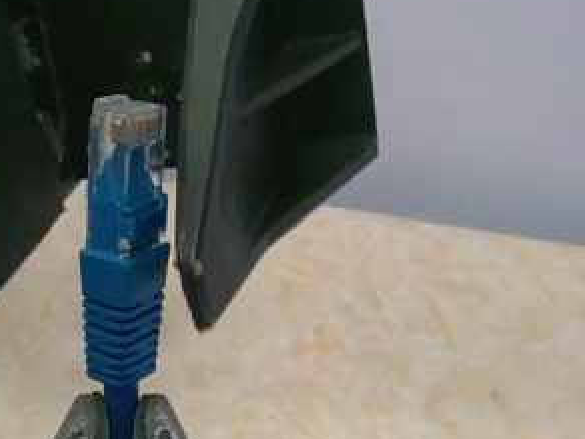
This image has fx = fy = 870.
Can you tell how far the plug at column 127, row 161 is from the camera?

Approximately 11.9 centimetres

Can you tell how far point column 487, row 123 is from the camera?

Approximately 86.6 centimetres

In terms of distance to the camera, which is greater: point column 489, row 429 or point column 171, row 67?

Point column 489, row 429

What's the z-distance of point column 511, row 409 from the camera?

Approximately 63.3 centimetres

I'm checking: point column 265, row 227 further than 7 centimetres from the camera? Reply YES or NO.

YES

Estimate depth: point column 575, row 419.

Approximately 64.3 centimetres

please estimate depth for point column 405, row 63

Approximately 81.7 centimetres

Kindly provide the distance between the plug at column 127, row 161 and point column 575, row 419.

Approximately 58.9 centimetres

